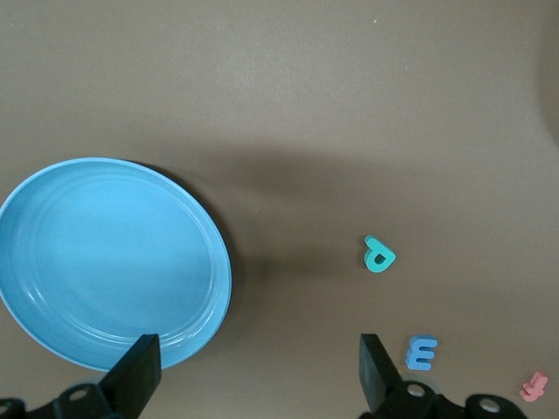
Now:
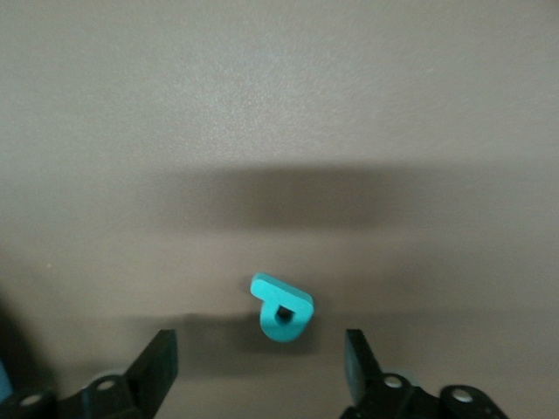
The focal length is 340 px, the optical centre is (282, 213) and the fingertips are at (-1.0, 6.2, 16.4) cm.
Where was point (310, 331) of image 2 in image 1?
[391, 269]
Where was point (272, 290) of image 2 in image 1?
[377, 245]
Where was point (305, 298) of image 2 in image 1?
[392, 252]
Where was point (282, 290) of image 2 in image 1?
[382, 246]
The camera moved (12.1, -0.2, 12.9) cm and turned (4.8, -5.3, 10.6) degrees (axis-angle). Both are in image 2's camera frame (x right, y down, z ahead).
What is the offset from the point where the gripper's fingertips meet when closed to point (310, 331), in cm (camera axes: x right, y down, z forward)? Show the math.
Same point in image 1: (391, 269)
Lens distortion: small
With the camera's turn undone = (391, 269) rotated by (-4.8, 5.3, -10.6) degrees = (440, 276)
Parallax in x = 440 − 310 = 130 px
Pixels from centre = 440 − 282 = 158 px
Depth = (focal length × move right − pixels from centre × move ahead) / parallax = (340 × 12.1 − 158 × 12.9) / 130 = (4114 − 2038.2) / 130 = 2075.8 / 130 = 16.0 cm
Right of the camera = (x − centre x) × depth / focal length = (310 − 282) × 16.0 / 340 = 1.3 cm
Down from the camera = (y − centre y) × depth / focal length = (331 − 213) × 16.0 / 340 = 5.6 cm
Offset = (right, down, depth) − fingertips = (1.3, 5.6, 16.0) − (-1.0, 6.2, 16.4) = (2.3, -0.6, -0.4) cm
Between the fingers? maybe
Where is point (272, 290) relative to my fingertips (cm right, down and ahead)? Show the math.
Same point in image 1: (377, 245)
Lens distortion: small
With the camera's turn undone = (377, 245) rotated by (-4.8, 5.3, -10.6) degrees = (420, 254)
Parallax in x = 420 − 272 = 148 px
Pixels from centre = 420 − 282 = 138 px
Depth = (focal length × move right − pixels from centre × move ahead) / parallax = (340 × 12.1 − 138 × 12.9) / 148 = (4114 − 1780.2) / 148 = 2333.8 / 148 = 15.8 cm
Right of the camera = (x − centre x) × depth / focal length = (272 − 282) × 15.8 / 340 = -0.5 cm
Down from the camera = (y − centre y) × depth / focal length = (290 − 213) × 15.8 / 340 = 3.6 cm
Offset = (right, down, depth) − fingertips = (-0.5, 3.6, 15.8) − (-1.0, 6.2, 16.4) = (0.5, -2.6, -0.6) cm
Between the fingers? no
